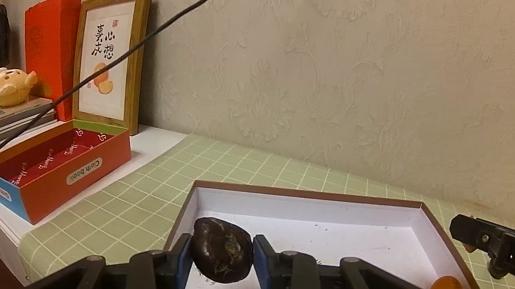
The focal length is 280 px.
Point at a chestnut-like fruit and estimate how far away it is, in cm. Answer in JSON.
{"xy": [222, 250], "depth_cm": 13.4}
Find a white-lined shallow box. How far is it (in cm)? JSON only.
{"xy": [307, 216], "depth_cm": 35.7}
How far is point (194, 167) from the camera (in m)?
0.48
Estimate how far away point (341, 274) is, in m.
0.09
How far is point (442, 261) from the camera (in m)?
0.26
